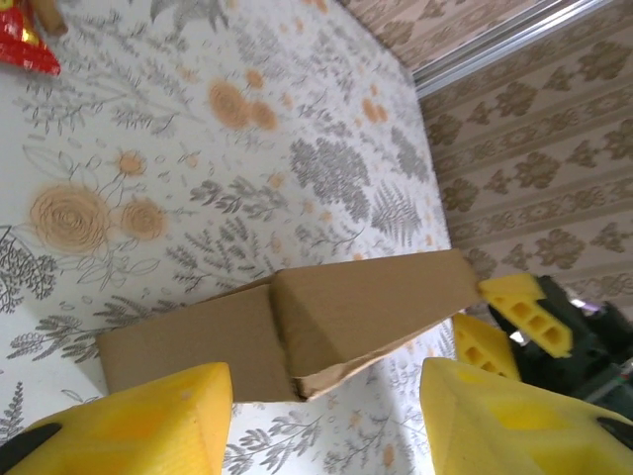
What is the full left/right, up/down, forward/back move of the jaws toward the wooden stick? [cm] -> left: 15.2, then up: 8.8, then forward: 17.4
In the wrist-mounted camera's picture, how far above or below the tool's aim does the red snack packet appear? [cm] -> up: 7.4
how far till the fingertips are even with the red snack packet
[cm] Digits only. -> 15.7
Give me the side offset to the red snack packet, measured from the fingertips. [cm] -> left: 16.0
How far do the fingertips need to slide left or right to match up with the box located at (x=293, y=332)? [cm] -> left: 1.1
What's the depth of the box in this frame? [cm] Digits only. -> 12.8
